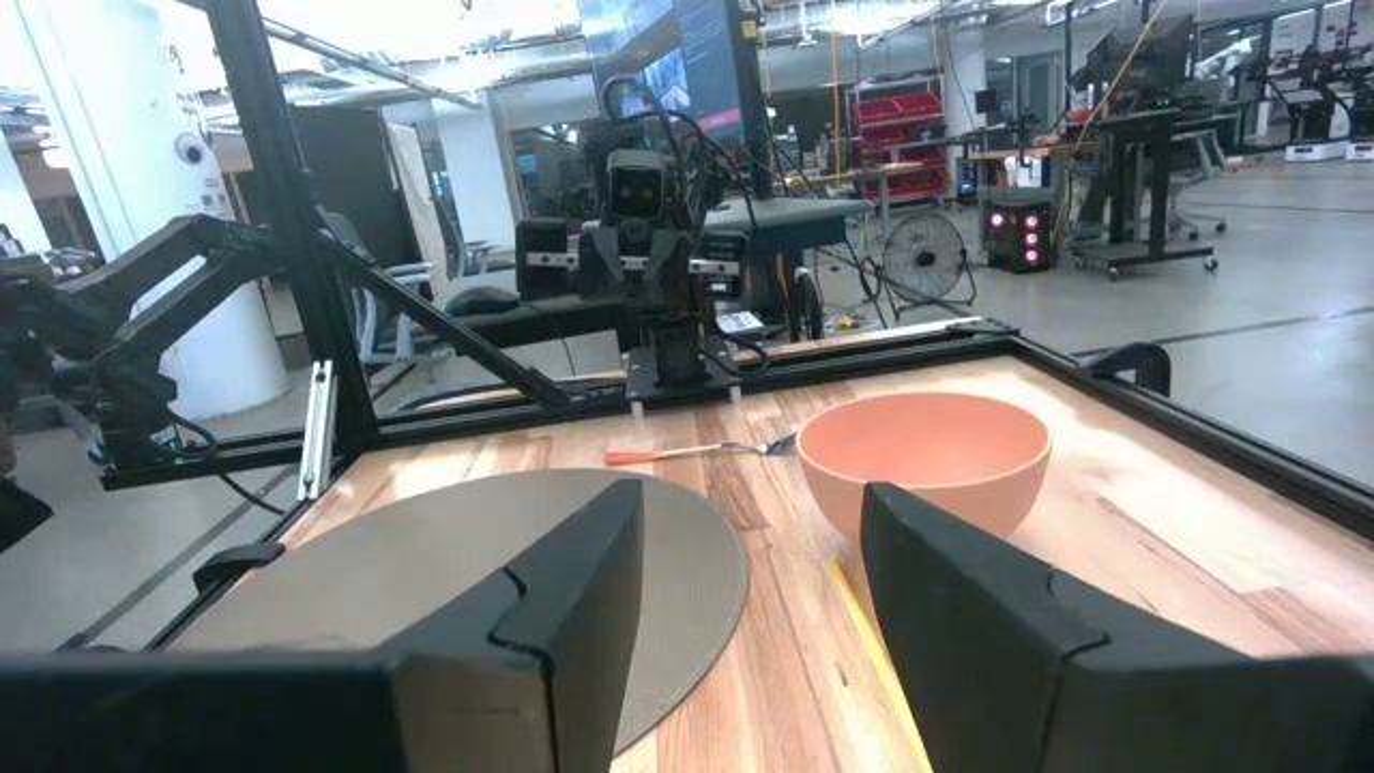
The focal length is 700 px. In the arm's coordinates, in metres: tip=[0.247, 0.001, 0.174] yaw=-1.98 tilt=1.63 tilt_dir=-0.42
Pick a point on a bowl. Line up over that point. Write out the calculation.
Bowl: pixel (952, 443)
Spot straight below the gripper: below the image
Gap right in the image: about 0.149 m
Gap up in the image: about 0.351 m
Image right, in the arm's axes = (cos(yaw), sin(yaw)) = (cos(-1.98), sin(-1.98)) = (-0.398, -0.917)
Image up, in the arm's axes = (-sin(yaw), cos(yaw)) = (0.917, -0.398)
Move = gap right * image right + gap up * image up = 0.149 * (-0.398, -0.917) + 0.351 * (0.917, -0.398) = (0.263, -0.276) m
Target = tip + move = (0.247, 0.001) + (0.263, -0.276) = (0.510, -0.275) m
Distance to move = sqrt(0.263^2 + (-0.276)^2) = 0.381 m
Already lined up (within 0.02 m)? 0.381 >= 0.02, so no
